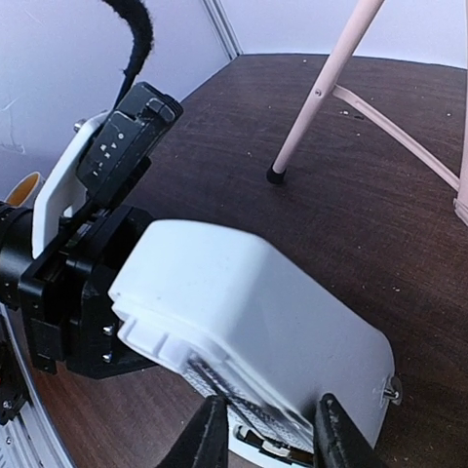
Is 1.4cm more than the distance from the fingertips to the metronome seen at (260,322)? Write 1 for yes and 0 for no.
Answer: 0
